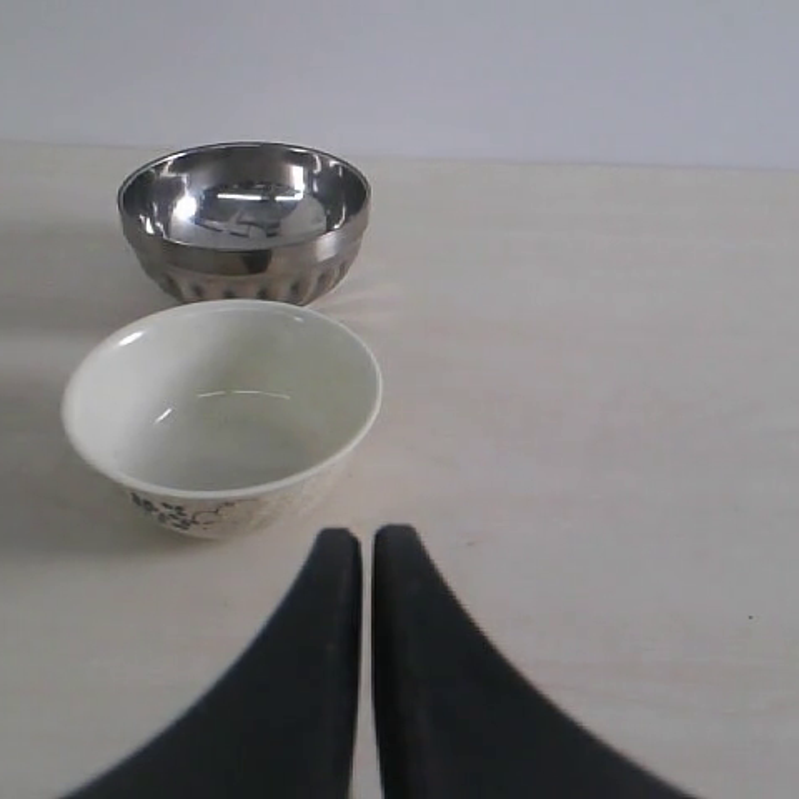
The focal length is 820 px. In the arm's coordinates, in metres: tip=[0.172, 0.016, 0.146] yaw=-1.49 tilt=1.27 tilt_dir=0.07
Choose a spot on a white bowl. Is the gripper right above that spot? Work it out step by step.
White bowl: pixel (223, 411)
Where the gripper would land: below the picture
Offset right in the picture ≈ -0.064 m
Offset up in the picture ≈ 0.222 m
Picture right, in the arm's axes = (cos(yaw), sin(yaw)) = (cos(-1.49), sin(-1.49)) = (0.081, -0.997)
Picture up, in the arm's axes = (-sin(yaw), cos(yaw)) = (0.997, 0.081)
Move = offset right × picture right + offset up × picture up = -0.064 × (0.081, -0.997) + 0.222 × (0.997, 0.081) = (0.216, 0.082) m
New position = tip + move = (0.172, 0.016) + (0.216, 0.082) = (0.388, 0.098) m
Distance to move = √(0.216² + 0.082²) = 0.231 m
Lined up (within 0.02 m)? 0.231 ≥ 0.02, so no
